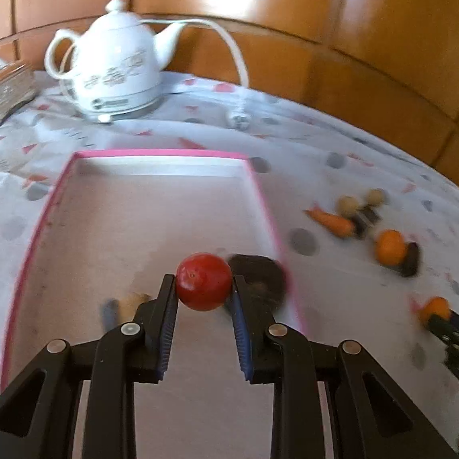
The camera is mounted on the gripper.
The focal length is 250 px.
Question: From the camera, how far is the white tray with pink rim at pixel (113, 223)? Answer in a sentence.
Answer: The depth of the white tray with pink rim at pixel (113, 223) is 21 centimeters.

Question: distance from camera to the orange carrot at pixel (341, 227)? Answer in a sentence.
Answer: Relative to the camera, the orange carrot at pixel (341, 227) sits at a depth of 23 centimeters.

